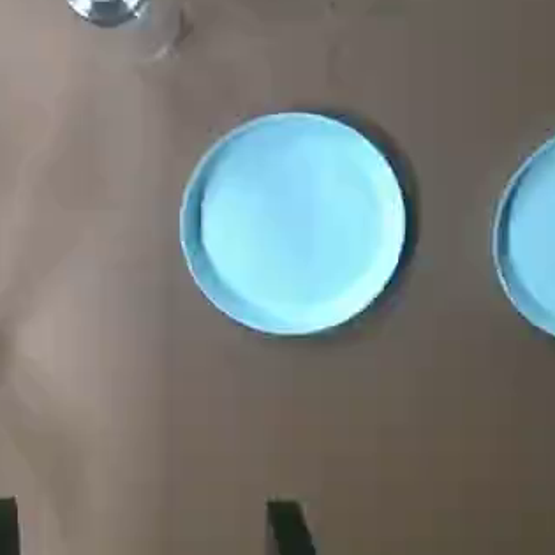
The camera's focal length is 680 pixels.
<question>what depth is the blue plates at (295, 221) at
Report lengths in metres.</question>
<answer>0.587 m</answer>
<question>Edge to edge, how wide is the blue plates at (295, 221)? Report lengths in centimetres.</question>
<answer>19.1 cm</answer>
